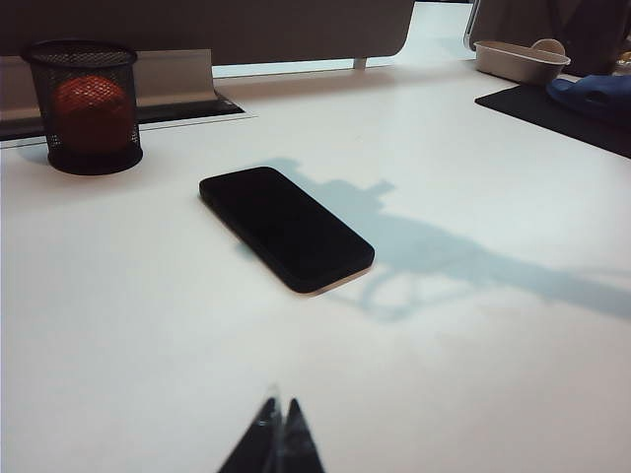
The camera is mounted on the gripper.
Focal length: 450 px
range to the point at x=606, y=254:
409 millimeters.
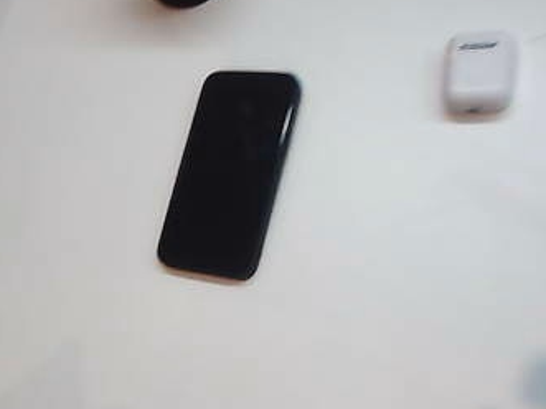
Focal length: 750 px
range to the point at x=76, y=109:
650 millimeters.
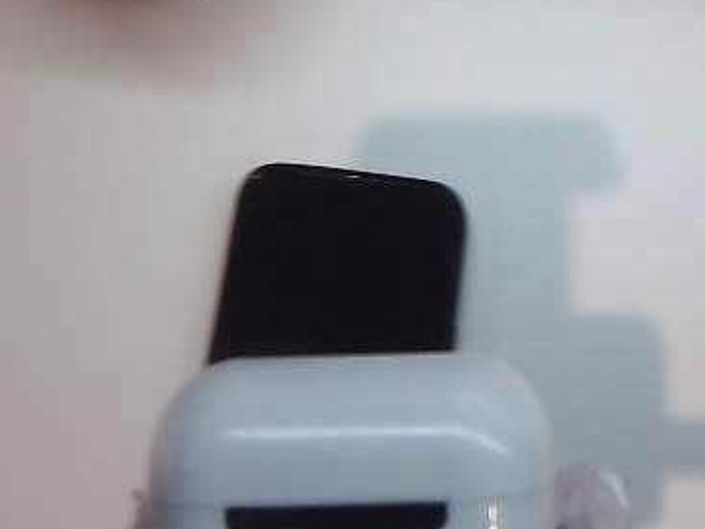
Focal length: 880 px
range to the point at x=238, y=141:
326 millimeters.
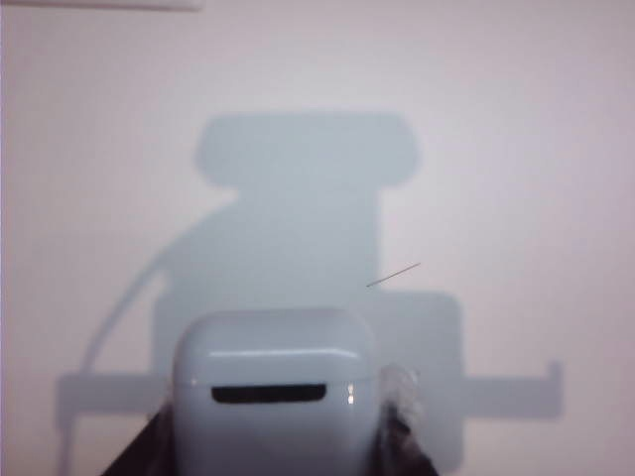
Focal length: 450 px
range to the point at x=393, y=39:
179 millimeters.
